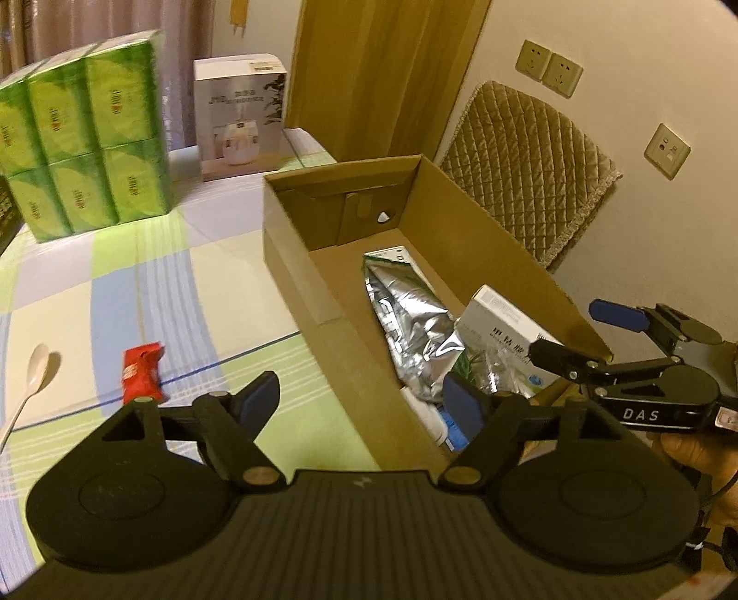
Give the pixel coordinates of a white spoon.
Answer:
[32,374]

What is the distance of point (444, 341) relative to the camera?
30.1 centimetres

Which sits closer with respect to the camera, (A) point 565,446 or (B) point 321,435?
(A) point 565,446

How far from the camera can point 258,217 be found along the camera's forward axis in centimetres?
46.5

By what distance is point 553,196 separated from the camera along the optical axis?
25.29 inches

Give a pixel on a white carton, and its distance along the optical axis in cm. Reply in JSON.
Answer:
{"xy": [242, 116], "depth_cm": 43.5}

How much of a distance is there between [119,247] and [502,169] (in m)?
0.786

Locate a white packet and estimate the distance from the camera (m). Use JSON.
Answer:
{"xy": [498, 319], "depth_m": 0.306}

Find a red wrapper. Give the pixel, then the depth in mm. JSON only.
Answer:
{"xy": [143, 372], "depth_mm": 276}

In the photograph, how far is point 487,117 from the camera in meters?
0.715

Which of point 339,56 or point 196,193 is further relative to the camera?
point 339,56

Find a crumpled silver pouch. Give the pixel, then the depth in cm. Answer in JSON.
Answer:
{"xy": [411, 323], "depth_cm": 32.5}

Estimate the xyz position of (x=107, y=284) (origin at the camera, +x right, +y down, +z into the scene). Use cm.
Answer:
(-31.7, -1.2, 34.1)

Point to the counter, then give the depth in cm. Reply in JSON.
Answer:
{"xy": [116, 286], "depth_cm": 34.3}

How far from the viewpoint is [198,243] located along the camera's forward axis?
1.352 ft

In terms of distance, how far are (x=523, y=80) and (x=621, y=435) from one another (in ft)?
2.832

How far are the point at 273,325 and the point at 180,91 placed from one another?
3.972ft

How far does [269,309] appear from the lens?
376 mm

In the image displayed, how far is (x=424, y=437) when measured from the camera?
0.630 feet

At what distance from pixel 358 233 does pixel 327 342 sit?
0.694 ft

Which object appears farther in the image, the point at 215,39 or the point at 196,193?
the point at 215,39

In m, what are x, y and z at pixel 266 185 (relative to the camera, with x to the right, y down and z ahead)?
(-0.094, -0.106, 0.316)

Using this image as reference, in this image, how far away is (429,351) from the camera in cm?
30.1
